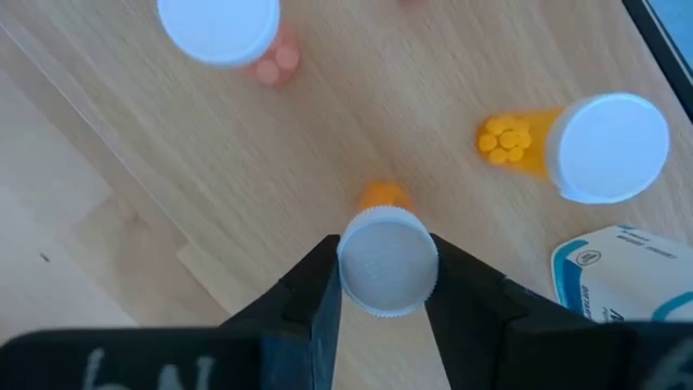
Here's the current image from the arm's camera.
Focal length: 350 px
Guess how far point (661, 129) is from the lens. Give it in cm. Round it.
8 cm
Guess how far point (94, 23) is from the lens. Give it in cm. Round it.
13 cm
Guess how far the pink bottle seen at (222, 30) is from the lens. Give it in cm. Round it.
7 cm
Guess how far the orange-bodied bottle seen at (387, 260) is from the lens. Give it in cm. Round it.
9 cm
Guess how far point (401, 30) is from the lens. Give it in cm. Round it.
13 cm
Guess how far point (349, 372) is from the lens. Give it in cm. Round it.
15 cm
